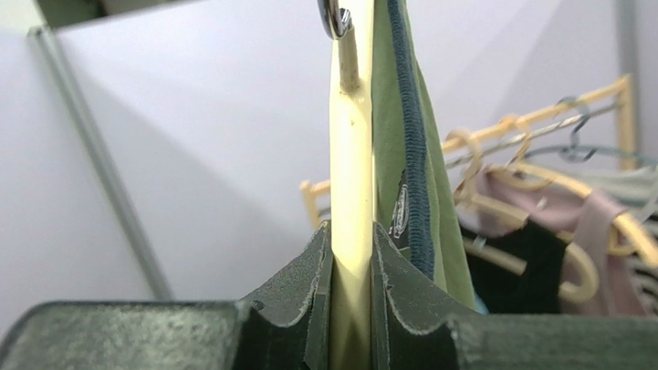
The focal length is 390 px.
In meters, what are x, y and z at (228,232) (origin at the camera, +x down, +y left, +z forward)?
(0.103, 0.215, 0.868)

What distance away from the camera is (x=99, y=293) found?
715mm

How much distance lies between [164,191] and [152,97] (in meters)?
0.190

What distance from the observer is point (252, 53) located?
77.9 cm

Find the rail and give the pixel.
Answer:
(543, 113)

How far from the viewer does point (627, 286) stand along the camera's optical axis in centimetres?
52.4

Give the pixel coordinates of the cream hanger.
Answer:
[352,142]

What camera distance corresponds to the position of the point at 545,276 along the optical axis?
0.527 meters

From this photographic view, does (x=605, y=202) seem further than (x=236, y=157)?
No

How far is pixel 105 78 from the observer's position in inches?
29.87

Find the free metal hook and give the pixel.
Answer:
[329,6]

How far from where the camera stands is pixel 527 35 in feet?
2.802

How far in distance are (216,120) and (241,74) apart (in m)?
0.105

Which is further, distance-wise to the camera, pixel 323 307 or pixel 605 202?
pixel 605 202

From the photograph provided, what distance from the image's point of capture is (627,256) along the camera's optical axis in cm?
50.1

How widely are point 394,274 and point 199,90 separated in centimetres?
77.2

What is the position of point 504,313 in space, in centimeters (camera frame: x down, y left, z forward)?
(21.0, -28.7, 62.6)

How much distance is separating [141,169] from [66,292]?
0.261m

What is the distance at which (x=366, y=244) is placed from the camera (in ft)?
0.357

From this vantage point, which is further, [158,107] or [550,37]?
[550,37]
